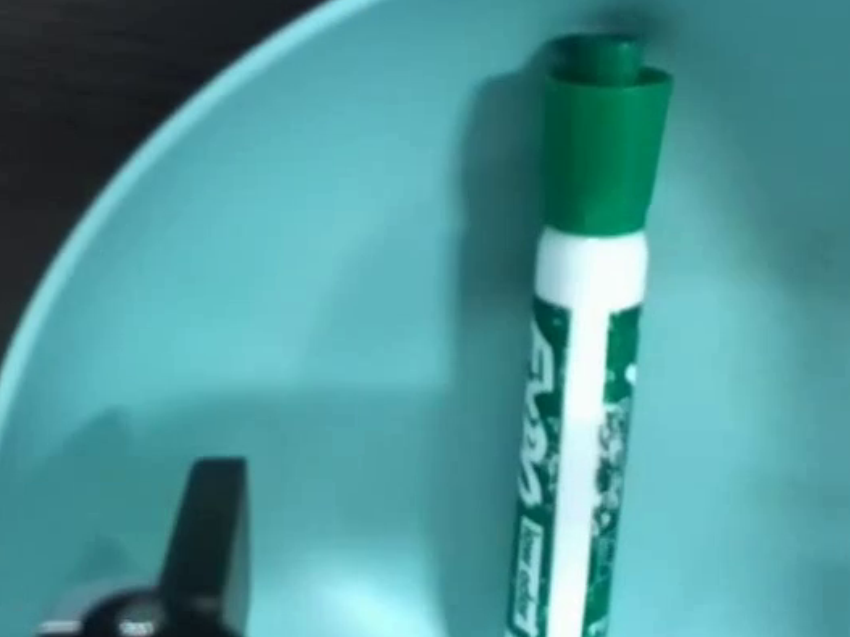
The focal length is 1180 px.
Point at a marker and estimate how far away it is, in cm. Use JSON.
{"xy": [608, 94], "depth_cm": 15.8}
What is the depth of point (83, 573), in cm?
16.2
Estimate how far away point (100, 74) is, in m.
0.18
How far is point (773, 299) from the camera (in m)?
0.20
